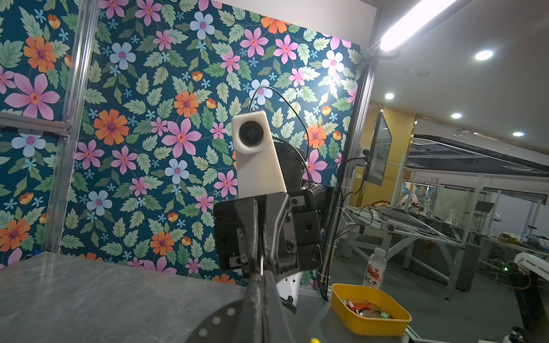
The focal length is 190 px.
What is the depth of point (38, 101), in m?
0.57
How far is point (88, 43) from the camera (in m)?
0.67
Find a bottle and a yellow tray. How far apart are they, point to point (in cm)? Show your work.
Bottle: pixel (376, 262), depth ≈ 81.6 cm
Yellow tray: pixel (364, 326), depth ≈ 58.9 cm
Difference in the image plane ≈ 18.9 cm
Depth difference = 81.6 − 58.9 = 22.7 cm
Distance = √(difference in the image plane² + depth difference²) = √(18.9² + 22.7²) = 29.5 cm
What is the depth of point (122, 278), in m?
0.60
